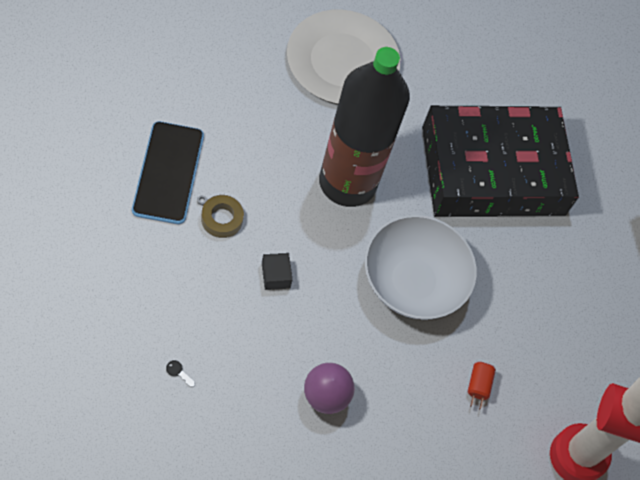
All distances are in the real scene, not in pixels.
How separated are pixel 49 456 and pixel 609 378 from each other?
0.76 metres

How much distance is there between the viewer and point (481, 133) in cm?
161.8

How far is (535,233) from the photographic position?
64.05 inches

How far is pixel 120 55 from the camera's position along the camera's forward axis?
1668 mm

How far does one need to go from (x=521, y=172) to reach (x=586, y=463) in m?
0.43

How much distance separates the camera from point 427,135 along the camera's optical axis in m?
1.65

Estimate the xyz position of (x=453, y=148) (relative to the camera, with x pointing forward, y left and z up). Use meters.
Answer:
(1.600, -0.193, 0.133)

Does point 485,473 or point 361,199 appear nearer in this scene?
point 485,473

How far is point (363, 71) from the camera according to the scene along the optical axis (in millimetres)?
1383

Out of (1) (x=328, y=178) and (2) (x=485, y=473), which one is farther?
(1) (x=328, y=178)

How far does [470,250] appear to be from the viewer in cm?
154.4

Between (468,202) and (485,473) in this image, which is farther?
(468,202)

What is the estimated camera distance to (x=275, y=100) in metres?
1.67

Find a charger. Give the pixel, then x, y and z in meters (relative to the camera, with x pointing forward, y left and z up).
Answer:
(481,381), at (1.486, -0.217, -0.190)

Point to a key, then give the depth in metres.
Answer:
(178, 371), 1.458 metres

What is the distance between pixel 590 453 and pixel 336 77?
2.228ft

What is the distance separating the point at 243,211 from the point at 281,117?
0.18 m

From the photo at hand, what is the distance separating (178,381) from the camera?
4.774 ft

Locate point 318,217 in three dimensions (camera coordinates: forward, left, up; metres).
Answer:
(1.591, 0.002, 0.032)
